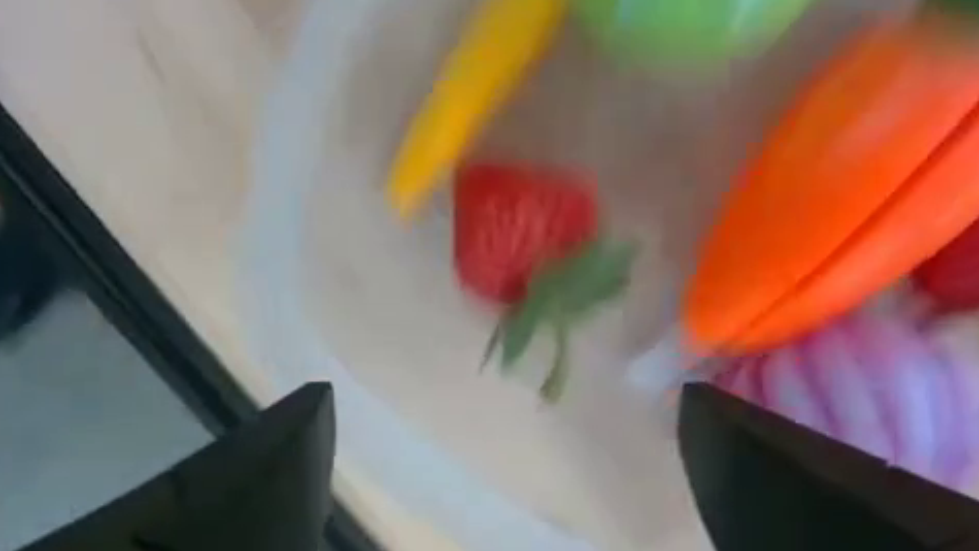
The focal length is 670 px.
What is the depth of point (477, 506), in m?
0.20
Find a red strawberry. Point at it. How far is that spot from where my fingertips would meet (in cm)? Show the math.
Where the fingertips would meet: pixel (529, 415), depth ≈ 10.9 cm
Red strawberry: pixel (528, 207), depth ≈ 14.5 cm
Ahead = object depth - fingertip depth = 14.5 - 10.9 = 3.6 cm
Right of the fingertips ≈ 0.3 cm
Down from the fingertips ≈ -3.9 cm
Total distance = sqrt(ahead^2 + right^2 + down^2) = sqrt(3.6^2 + 0.3^2 + (-3.9)^2) = 5.3 cm
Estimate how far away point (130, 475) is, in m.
0.23
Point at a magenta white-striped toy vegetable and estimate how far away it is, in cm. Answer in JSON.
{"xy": [866, 380], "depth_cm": 14.1}
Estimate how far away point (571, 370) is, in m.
0.18
